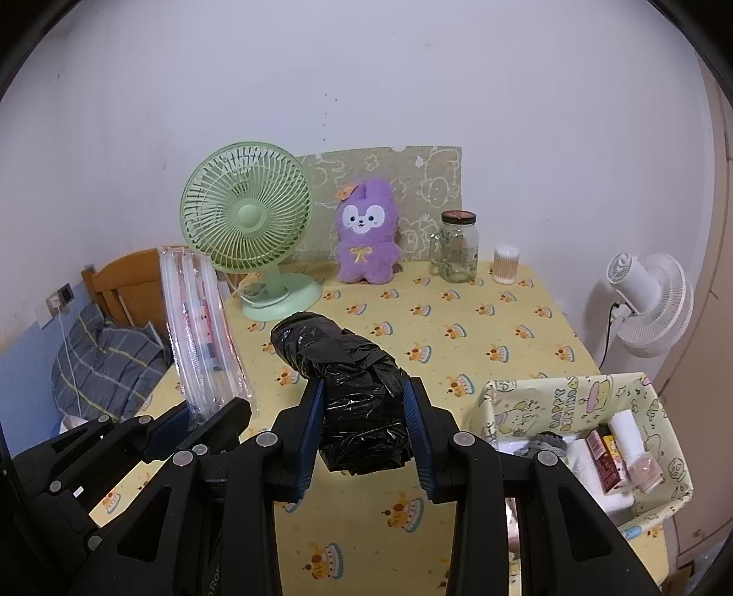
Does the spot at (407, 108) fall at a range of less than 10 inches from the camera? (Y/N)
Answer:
N.
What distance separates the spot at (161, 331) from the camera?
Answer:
34.4 inches.
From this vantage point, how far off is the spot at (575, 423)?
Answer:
8.3 inches.
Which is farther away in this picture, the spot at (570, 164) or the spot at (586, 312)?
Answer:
The spot at (586, 312).
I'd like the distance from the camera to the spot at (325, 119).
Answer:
20.1 inches.
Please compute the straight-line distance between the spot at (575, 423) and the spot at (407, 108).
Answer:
24.6 inches.
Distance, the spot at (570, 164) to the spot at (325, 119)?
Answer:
23.1 inches.
